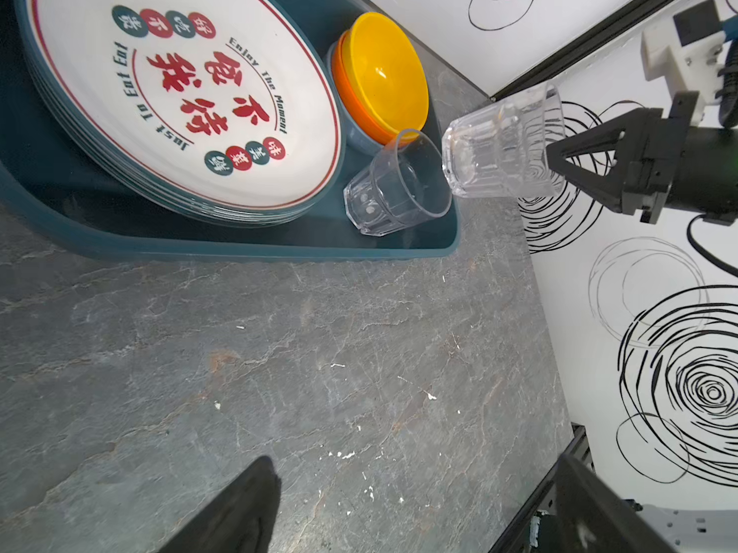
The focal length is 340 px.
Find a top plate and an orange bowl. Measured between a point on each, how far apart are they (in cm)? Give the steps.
Top plate: at (189, 73), depth ≈ 24.2 cm
Orange bowl: at (366, 123), depth ≈ 33.1 cm
Difference across the image ≈ 11.4 cm
Depth difference = 33.1 - 24.2 = 8.9 cm
Straight-line distance = √(difference across the image² + depth difference²) = √(11.4² + 8.9²) = 14.5 cm
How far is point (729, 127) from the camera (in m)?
0.232
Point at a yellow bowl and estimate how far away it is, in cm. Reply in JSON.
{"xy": [379, 58], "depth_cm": 36.5}
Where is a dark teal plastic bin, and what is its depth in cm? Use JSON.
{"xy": [73, 204], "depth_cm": 19.6}
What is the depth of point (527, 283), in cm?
68.2
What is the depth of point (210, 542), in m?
0.064
